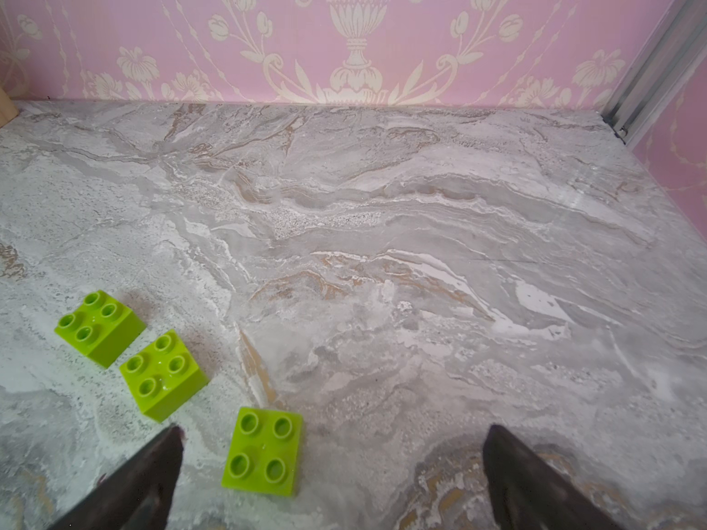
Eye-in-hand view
**Question:** Planning a pinch grasp: is the small square lego brick seen at [265, 447] narrower than the 1 centimetre finger gap? Yes or no?
**Answer:** no

**Question:** Can you tell how far the small square lego brick seen at [265, 447] is from the camera? Use a full sentence.
**Answer:** The estimated depth of the small square lego brick seen at [265, 447] from the camera is 14.1 centimetres.

